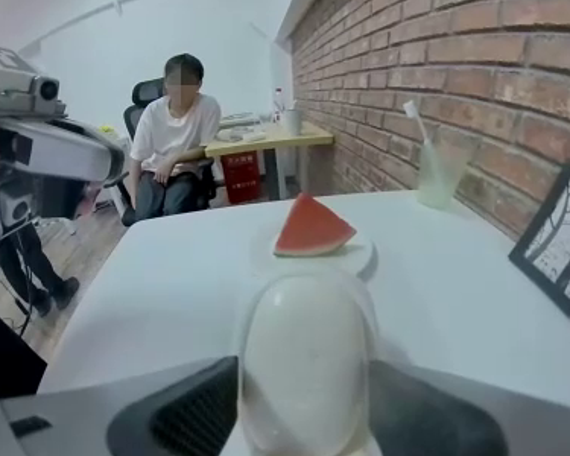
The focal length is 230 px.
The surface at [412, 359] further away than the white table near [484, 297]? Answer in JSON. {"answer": false}
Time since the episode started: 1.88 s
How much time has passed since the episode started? 1.88 s have passed since the episode started.
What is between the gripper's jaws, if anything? A smooth, white, rounded oblong object
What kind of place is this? It is an indoor room with a brick-patterned wall, desks and an office chair.
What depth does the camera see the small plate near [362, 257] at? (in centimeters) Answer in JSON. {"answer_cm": 24.5}
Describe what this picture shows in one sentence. A gripper reaches over a white table with a slice of watermelon on a plate, a cup holding a toothbrush and a picture frame, while a person sits on an office chair in the background.
